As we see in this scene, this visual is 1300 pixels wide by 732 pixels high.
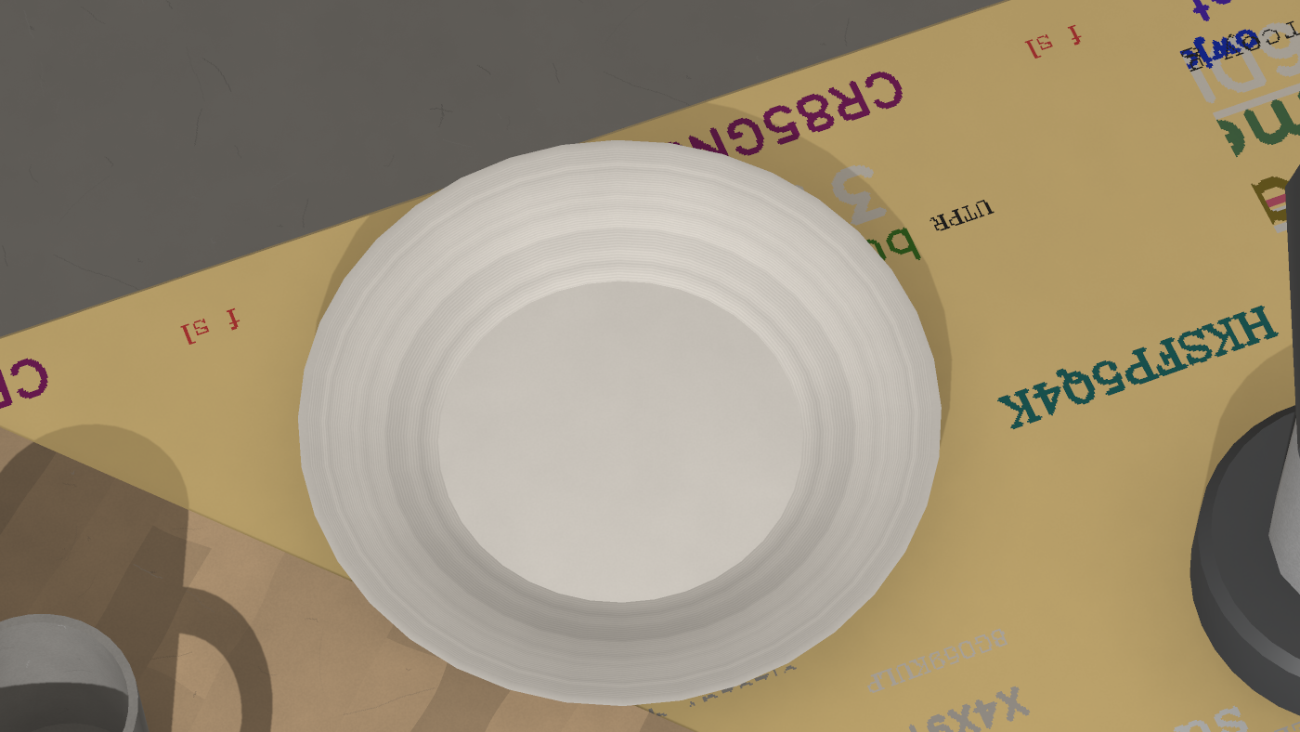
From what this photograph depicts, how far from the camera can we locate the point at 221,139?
2.569 metres

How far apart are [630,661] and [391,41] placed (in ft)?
3.937

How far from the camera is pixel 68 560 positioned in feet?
4.867

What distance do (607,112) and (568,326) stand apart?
1.062 meters

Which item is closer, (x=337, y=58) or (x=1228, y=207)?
(x=1228, y=207)

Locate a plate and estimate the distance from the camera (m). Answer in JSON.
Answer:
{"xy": [619, 423], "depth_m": 1.504}

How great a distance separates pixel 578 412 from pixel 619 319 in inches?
1.57

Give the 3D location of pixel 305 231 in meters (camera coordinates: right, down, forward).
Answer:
(-0.201, -0.078, 2.538)

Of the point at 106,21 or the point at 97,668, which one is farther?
the point at 106,21

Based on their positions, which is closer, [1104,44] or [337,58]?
[1104,44]

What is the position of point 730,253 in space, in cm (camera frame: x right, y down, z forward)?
(2.8, -4.0, 153.0)

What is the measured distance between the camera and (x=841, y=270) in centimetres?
151.7

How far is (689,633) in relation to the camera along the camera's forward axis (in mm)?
1457

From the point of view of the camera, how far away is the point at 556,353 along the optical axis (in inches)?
59.75

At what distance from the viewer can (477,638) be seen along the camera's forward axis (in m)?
1.450

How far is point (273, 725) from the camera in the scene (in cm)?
145.3

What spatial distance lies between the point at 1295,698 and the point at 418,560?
0.973ft

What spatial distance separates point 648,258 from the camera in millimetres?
1533
